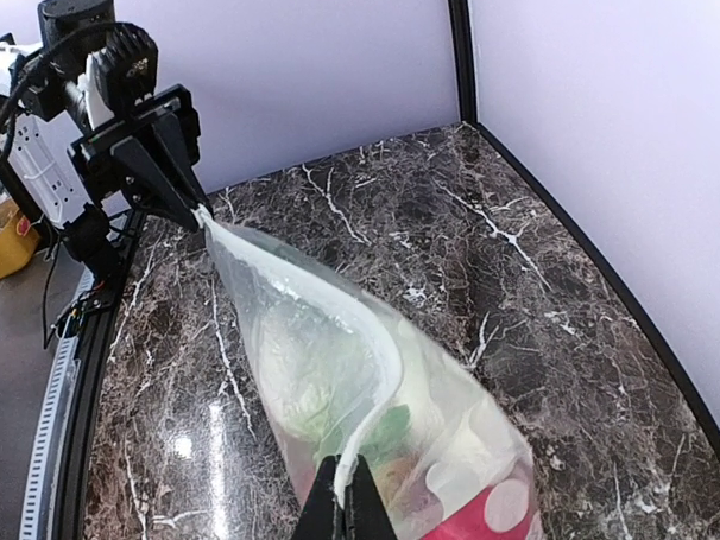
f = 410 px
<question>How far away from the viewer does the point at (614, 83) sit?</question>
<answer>14.7in</answer>
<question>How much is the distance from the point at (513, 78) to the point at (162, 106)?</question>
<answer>22.4in</answer>
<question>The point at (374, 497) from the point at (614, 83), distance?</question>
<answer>19.4in</answer>
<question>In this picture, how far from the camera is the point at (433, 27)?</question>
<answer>27.2in</answer>
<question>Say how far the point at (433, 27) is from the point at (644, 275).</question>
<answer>23.1in</answer>
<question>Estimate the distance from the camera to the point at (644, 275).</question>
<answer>16.4in</answer>
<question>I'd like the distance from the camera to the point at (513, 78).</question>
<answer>23.7in</answer>
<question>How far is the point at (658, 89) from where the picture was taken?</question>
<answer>12.2in</answer>
